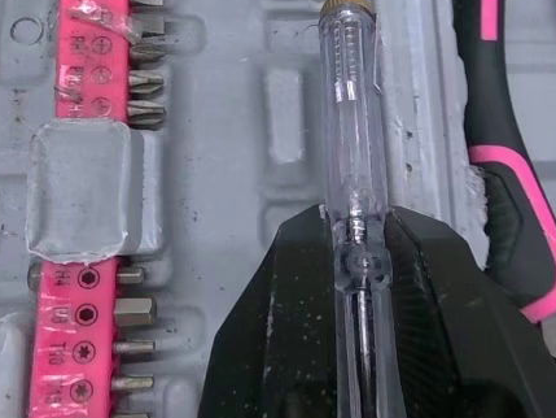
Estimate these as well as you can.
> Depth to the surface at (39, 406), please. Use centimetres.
10.9 centimetres
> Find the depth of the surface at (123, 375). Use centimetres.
11.5 centimetres
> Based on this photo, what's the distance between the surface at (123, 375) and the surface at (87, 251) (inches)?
1.1 inches
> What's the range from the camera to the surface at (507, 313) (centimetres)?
6.4 centimetres
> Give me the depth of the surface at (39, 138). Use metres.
0.116 metres
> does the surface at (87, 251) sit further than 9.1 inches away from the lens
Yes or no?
no
